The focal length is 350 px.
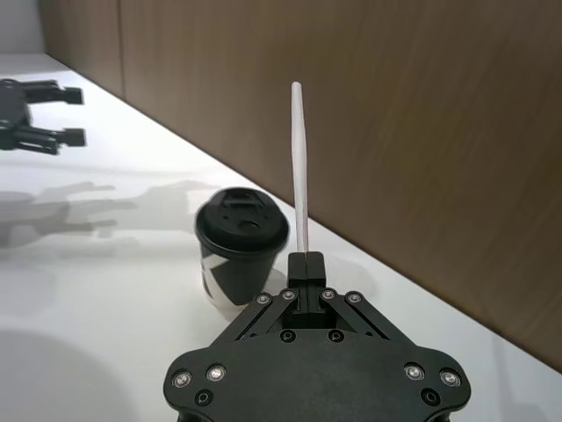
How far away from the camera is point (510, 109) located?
31.7cm

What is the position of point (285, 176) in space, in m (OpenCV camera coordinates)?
(0.005, -0.052, 0.520)

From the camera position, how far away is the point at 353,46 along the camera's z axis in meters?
0.391

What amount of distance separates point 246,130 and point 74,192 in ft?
0.847

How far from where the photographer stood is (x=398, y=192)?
416mm

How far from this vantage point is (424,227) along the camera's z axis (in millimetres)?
410

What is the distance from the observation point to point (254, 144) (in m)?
0.539

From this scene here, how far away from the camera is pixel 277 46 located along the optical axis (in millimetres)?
453

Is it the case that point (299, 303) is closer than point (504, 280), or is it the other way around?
point (299, 303)

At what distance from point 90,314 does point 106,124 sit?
42.9 cm

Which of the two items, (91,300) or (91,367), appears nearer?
(91,367)

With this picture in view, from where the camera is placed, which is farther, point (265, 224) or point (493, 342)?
point (493, 342)

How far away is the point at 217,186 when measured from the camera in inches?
21.08

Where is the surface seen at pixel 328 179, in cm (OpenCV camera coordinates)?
(6.3, -4.2, 47.3)

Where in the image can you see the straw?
(300, 166)

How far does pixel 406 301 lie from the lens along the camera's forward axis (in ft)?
1.350

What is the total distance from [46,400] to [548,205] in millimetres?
461

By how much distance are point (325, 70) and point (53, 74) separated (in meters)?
0.721
